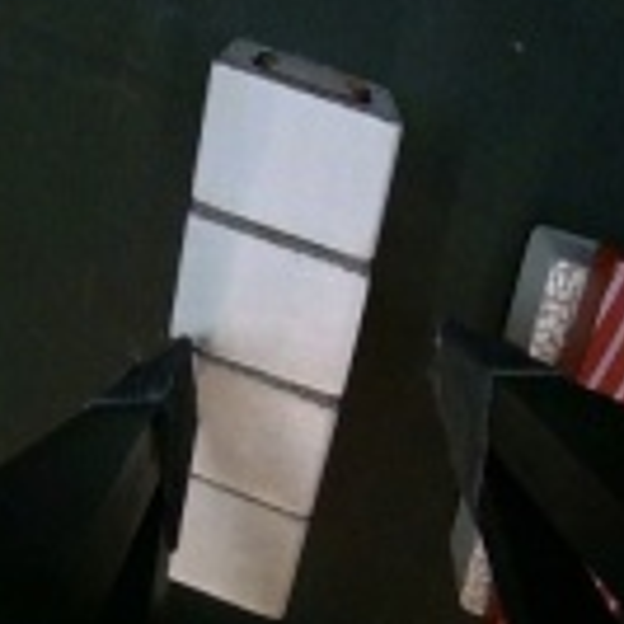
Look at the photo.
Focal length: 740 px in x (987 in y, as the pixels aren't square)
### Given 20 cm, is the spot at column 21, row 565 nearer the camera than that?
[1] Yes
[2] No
1

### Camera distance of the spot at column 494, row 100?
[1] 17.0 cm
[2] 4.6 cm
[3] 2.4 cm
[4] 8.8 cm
1

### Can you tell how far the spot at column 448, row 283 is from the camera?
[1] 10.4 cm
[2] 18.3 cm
2

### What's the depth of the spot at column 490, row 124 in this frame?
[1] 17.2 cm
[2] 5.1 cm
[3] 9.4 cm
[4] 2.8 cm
1

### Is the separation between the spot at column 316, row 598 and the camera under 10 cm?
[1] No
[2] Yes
1

